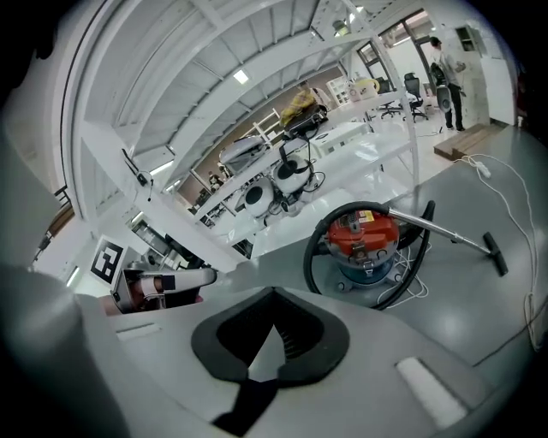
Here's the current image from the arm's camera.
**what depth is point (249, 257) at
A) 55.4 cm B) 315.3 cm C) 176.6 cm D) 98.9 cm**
C) 176.6 cm

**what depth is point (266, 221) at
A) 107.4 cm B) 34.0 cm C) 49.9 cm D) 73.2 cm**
A) 107.4 cm

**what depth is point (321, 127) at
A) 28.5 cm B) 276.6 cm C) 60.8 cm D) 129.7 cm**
C) 60.8 cm

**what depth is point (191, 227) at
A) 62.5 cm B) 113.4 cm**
B) 113.4 cm

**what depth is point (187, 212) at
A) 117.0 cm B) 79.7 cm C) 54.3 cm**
A) 117.0 cm

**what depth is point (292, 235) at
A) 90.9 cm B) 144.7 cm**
B) 144.7 cm

